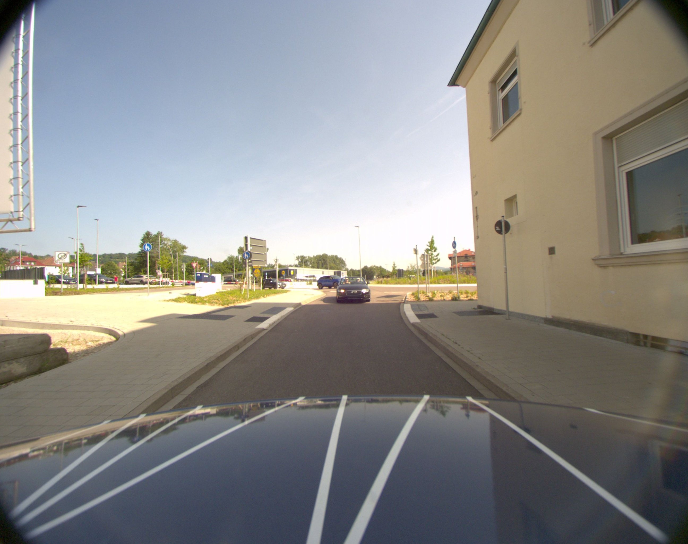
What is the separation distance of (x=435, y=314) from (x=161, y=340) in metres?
8.38

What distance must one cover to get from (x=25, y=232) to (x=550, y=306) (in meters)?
9.57

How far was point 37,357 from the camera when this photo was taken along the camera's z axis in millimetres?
3780

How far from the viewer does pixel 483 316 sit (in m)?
7.99

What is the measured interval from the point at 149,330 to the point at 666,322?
10559 mm

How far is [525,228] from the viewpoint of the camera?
6152mm

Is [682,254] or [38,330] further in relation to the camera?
[38,330]

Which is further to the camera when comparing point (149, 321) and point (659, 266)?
point (149, 321)

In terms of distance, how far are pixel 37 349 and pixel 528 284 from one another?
9851mm

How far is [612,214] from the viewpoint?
4.27 metres

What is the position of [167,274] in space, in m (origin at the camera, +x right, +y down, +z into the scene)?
(-25.32, -0.01, 34.42)

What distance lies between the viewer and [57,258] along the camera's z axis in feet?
61.0

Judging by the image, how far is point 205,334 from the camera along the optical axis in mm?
6417

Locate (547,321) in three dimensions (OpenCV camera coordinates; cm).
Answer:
(467, 107, 558)

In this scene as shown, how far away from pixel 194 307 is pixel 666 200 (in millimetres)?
14937

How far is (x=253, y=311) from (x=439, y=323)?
290 inches

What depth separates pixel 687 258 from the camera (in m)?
3.43

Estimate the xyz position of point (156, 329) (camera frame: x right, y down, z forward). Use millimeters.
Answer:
(-5276, 1532, 6760)

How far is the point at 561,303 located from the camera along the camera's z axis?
524cm

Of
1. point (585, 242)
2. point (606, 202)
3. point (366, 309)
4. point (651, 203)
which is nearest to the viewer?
point (606, 202)

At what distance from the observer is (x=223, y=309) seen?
10431 mm

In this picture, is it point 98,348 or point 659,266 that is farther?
point 98,348

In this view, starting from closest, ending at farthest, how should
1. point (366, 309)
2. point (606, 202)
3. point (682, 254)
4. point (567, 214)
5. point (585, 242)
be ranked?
point (682, 254) → point (606, 202) → point (585, 242) → point (567, 214) → point (366, 309)
